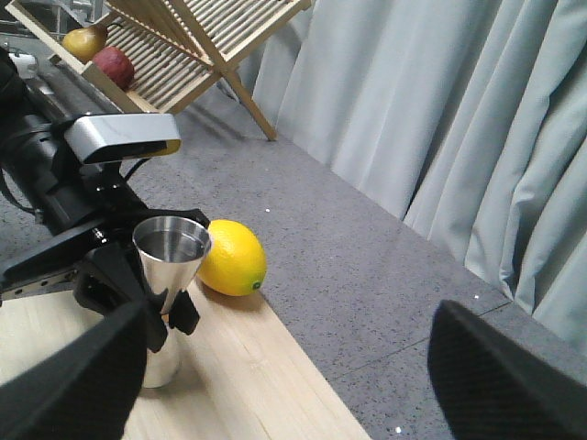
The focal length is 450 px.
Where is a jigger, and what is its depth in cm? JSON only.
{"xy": [171, 243], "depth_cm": 28.5}
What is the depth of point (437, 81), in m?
0.659
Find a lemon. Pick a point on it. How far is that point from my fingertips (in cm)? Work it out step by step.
Where the fingertips would meet: pixel (299, 332), depth ≈ 11.7 cm
Lemon: pixel (233, 269), depth ≈ 40.0 cm
Ahead = object depth - fingertip depth = 40.0 - 11.7 = 28.3 cm
Right of the fingertips ≈ -5.7 cm
Down from the fingertips ≈ 2.1 cm
Straight-line distance = sqrt(ahead^2 + right^2 + down^2) = sqrt(28.3^2 + (-5.7)^2 + 2.1^2) = 28.9 cm
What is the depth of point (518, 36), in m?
0.545
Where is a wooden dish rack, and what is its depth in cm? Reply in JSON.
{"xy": [184, 45], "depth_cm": 77.2}
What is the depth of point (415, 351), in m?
0.466
